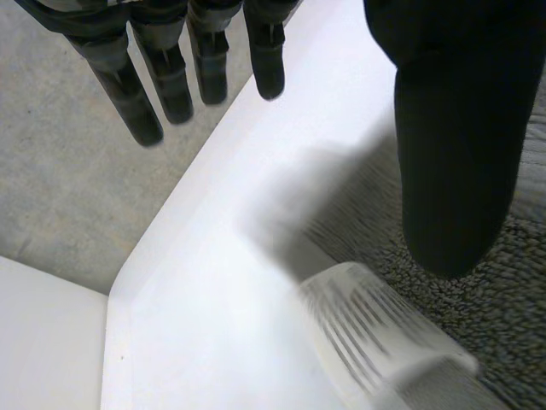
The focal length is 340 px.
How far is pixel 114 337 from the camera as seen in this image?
0.407 metres

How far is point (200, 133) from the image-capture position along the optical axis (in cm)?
54.5

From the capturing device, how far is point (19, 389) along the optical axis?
0.316 metres

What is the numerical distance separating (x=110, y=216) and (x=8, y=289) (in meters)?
0.160

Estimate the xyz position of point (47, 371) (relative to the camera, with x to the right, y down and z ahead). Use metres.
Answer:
(-0.238, 0.172, 0.348)

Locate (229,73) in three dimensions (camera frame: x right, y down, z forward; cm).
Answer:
(-7.1, -21.6, 53.8)

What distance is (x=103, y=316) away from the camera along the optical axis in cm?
48.1

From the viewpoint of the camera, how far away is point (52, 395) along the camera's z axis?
32.8 centimetres

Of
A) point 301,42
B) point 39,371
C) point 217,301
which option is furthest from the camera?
point 301,42

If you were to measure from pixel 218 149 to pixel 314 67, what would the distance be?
0.177 metres

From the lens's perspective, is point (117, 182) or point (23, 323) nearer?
point (23, 323)

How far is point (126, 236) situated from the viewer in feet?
1.784

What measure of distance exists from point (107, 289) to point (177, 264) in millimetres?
269

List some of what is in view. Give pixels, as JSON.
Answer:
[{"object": "towel", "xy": [477, 299]}]

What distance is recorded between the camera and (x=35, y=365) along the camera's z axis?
1.140ft

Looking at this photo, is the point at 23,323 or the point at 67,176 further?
the point at 67,176

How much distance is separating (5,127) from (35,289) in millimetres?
220

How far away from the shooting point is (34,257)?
0.499m
